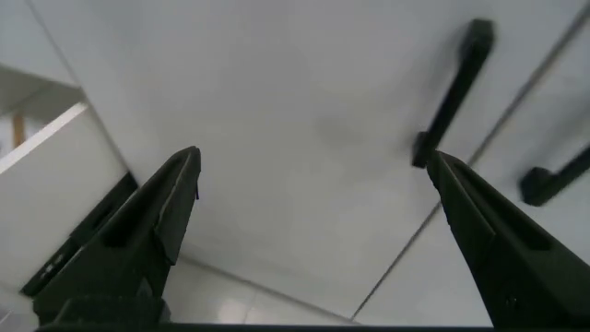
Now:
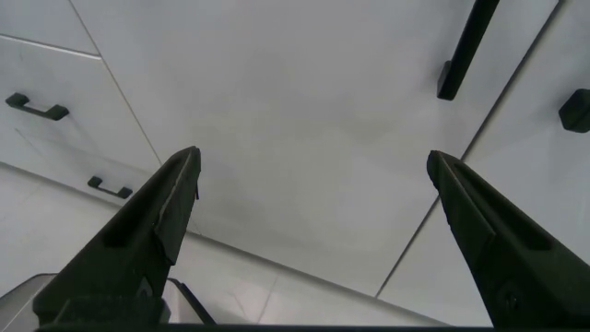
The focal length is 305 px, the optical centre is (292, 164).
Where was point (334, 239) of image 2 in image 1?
[312, 266]
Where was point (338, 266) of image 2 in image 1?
[315, 289]
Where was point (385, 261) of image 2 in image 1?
[361, 289]
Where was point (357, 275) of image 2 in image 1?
[333, 298]
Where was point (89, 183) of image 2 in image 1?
hidden
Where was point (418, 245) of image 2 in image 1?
[391, 278]
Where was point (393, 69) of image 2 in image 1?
[371, 132]
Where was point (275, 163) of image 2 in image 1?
[256, 198]
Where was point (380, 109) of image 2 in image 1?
[358, 163]
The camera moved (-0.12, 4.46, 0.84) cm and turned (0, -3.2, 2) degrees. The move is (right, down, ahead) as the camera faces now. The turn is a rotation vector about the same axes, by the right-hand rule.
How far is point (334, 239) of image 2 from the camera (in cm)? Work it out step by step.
Match in image 1: (312, 266)
Lens distortion: small
With the camera's turn undone = (312, 266) rotated by (0, 3.2, -2) degrees = (333, 266)
Parallax in y = 266 − 239 = 27 px
Pixels from centre = 266 − 164 = 102 px
Depth = (focal length × move down − pixels from centre × move ahead) / parallax = (305 × 4.46 − 102 × 0.84) / 27 = (1360.3 − 85.68) / 27 = 1274.62 / 27 = 47.2 cm
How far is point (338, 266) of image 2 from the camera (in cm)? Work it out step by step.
Match in image 1: (315, 289)
Lens distortion: small
With the camera's turn undone = (315, 289) rotated by (0, 3.2, -2) degrees = (337, 289)
Parallax in y = 289 − 266 = 23 px
Pixels from centre = 289 − 164 = 125 px
Depth = (focal length × move down − pixels from centre × move ahead) / parallax = (305 × 4.46 − 125 × 0.84) / 23 = (1360.3 − 105) / 23 = 1255.3 / 23 = 54.6 cm
